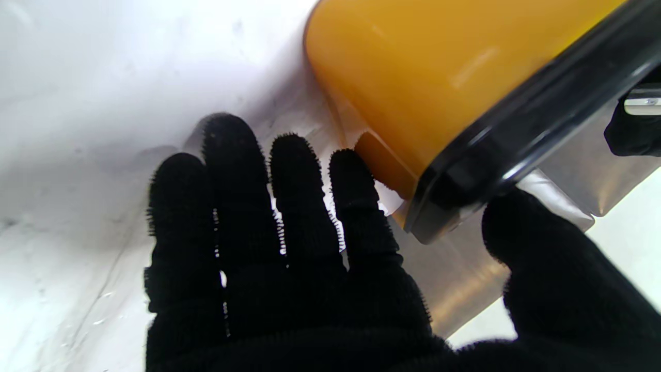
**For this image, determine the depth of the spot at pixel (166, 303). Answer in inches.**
The depth is 3.0in.

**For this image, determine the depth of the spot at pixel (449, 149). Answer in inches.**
The depth is 3.0in.

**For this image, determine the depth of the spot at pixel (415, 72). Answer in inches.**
The depth is 3.1in.

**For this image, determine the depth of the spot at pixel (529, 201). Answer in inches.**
The depth is 3.6in.

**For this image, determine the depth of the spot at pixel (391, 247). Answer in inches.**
The depth is 3.8in.

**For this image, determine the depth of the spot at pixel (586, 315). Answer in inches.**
The depth is 2.5in.

